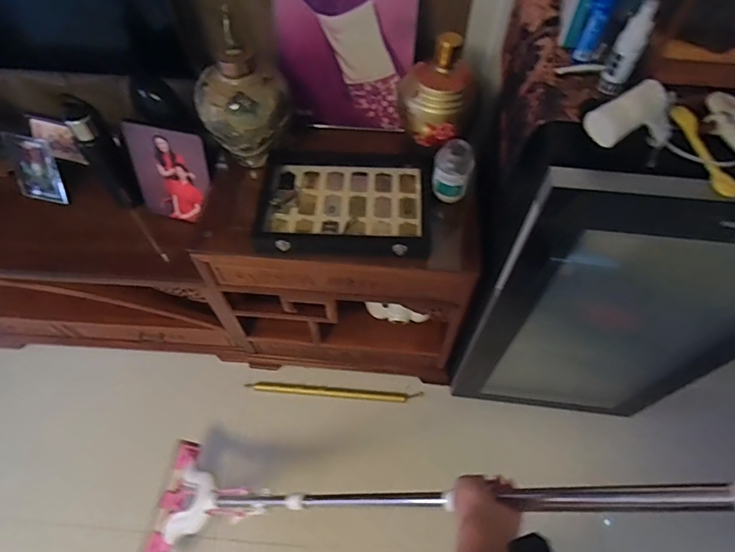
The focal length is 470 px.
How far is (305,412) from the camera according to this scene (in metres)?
1.333

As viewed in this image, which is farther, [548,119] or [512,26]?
[512,26]

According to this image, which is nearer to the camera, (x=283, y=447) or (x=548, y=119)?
(x=548, y=119)

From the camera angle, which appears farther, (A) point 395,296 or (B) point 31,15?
(B) point 31,15

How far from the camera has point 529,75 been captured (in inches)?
28.16

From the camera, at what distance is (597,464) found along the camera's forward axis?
122.1cm

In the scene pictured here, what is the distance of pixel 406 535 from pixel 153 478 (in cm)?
66.9

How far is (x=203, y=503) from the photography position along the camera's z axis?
0.978 metres

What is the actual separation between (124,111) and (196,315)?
55.6 centimetres

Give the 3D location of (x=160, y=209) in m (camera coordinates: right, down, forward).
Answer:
(-0.499, -0.160, 1.133)

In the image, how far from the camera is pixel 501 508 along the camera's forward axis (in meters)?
0.492

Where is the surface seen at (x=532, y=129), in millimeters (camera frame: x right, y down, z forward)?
(231, -205, 657)

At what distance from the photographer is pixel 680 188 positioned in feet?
1.898

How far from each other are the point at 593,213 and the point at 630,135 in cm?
10.5

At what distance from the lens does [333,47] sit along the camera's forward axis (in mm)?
982

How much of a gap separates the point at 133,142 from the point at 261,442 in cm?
83.0

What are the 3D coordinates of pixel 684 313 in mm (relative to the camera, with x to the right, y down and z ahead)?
(591, 70, 876)

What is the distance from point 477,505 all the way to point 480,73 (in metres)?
0.948

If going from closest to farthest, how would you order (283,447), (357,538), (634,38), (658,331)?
(634,38) < (658,331) < (357,538) < (283,447)

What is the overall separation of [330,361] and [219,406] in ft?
1.106

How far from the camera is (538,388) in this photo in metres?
1.207

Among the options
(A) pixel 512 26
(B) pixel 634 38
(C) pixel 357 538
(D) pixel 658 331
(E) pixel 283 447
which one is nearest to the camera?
(B) pixel 634 38

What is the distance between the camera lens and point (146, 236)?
1199mm
